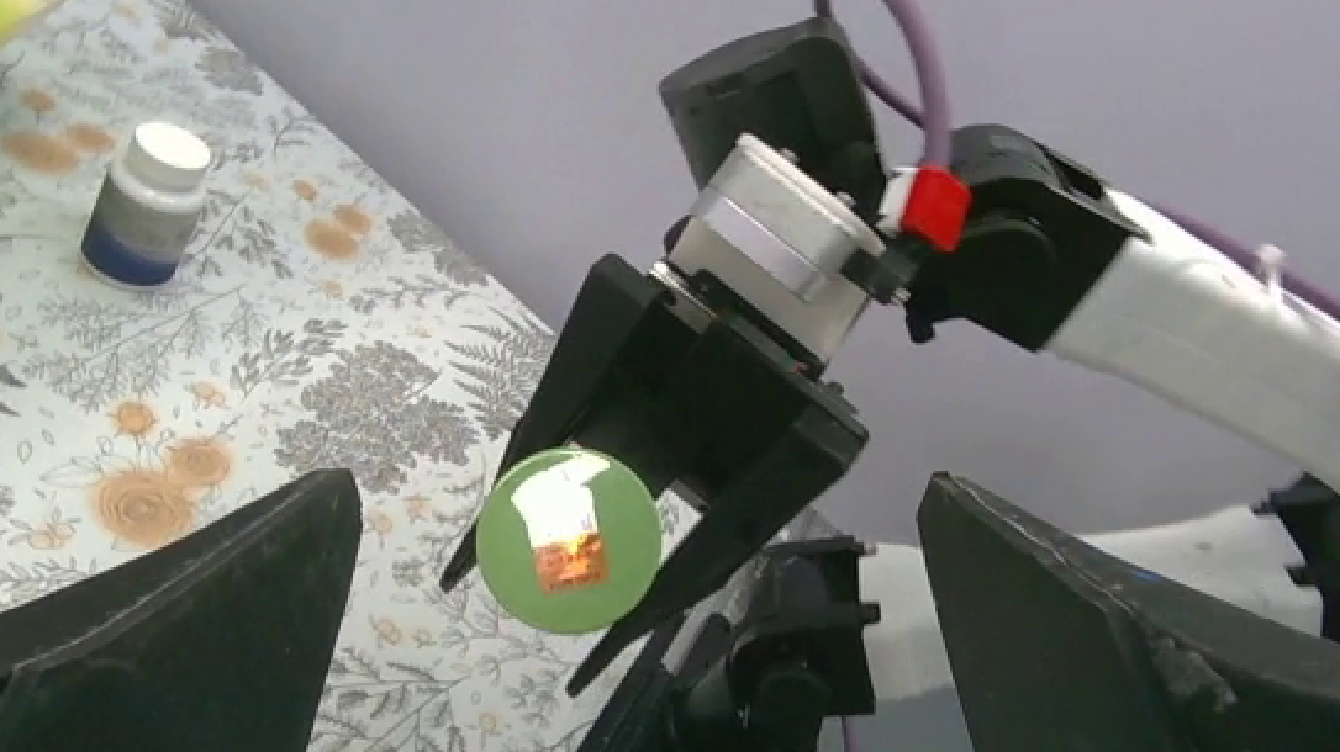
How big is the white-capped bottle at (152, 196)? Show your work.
Physical size: about 9.2 cm
Edges: (119, 281), (180, 128)
Apparent size = sqrt((180 - 119)^2 + (281 - 128)^2) = 165 px
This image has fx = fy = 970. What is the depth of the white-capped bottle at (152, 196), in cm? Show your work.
Distance = focal length * physical size / apparent size = 970 * 9.2 / 165 = 54.1 cm
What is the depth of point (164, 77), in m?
0.703
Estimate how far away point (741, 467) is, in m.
0.322
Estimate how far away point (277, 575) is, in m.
0.119
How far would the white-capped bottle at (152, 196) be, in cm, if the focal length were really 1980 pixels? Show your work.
Distance = focal length * physical size / apparent size = 1980 * 9.2 / 165 = 110.4 cm
